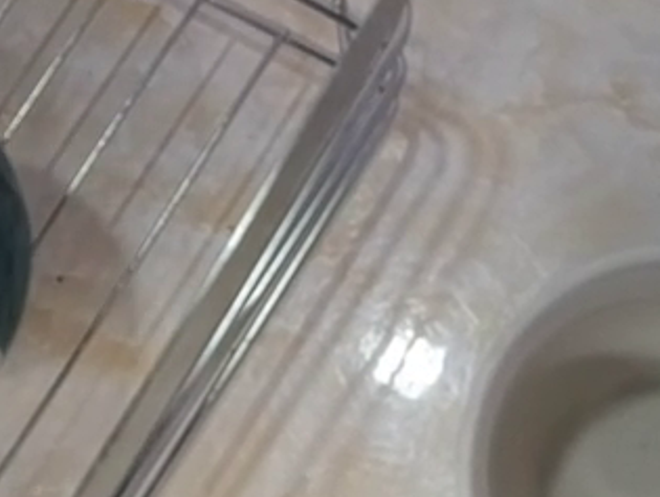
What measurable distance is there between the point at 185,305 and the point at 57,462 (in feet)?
0.201

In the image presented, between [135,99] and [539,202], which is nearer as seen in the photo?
[539,202]

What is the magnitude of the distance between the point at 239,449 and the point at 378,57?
138mm

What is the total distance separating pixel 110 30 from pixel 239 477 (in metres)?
0.152

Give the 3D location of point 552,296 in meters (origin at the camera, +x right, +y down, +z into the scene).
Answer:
(0.041, 0.009, 0.198)

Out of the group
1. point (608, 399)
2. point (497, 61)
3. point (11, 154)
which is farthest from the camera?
point (11, 154)

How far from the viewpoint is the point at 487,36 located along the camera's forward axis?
0.320m

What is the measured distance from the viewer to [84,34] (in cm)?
34.8

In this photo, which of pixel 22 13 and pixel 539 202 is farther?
pixel 22 13

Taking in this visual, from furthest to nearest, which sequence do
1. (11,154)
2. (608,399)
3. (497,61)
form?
(11,154)
(497,61)
(608,399)

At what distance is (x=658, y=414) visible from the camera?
0.936ft

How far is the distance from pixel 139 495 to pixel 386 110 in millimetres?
135

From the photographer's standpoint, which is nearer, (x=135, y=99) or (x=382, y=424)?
(x=382, y=424)

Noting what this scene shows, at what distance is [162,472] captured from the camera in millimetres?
306

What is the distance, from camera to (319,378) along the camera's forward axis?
1.002 feet

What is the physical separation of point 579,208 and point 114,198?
142mm

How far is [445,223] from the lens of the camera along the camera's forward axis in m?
0.309

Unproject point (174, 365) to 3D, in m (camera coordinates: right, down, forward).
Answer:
(-0.029, 0.022, 0.201)

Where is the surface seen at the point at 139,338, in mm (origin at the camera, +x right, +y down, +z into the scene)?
(-57, 27, 318)

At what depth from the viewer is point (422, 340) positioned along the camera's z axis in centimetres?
30.2

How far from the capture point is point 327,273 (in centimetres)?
31.2

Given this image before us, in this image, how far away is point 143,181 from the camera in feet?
1.084

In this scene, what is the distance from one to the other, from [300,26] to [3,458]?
0.163m
